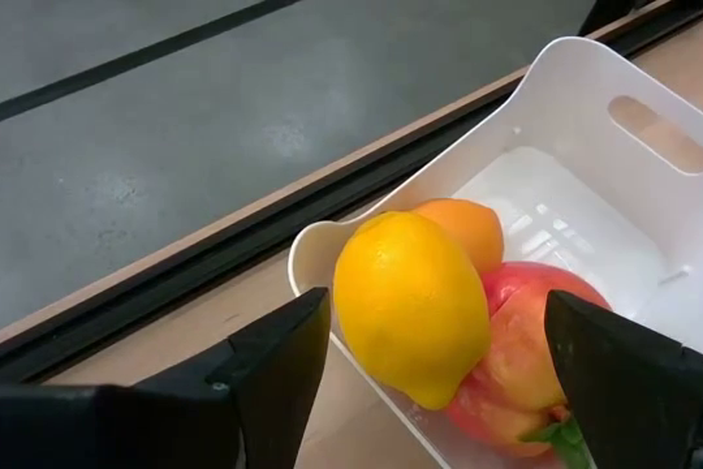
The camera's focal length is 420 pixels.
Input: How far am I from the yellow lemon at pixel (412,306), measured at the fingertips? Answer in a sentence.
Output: From the fingertips, the distance to the yellow lemon at pixel (412,306) comes to 2.1 centimetres.
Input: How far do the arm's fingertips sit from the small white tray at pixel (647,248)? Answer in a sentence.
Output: From the fingertips, the distance to the small white tray at pixel (647,248) comes to 21.1 centimetres.
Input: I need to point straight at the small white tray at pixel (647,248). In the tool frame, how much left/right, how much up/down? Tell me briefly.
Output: Shift 14.8 centimetres right and 3.8 centimetres down.
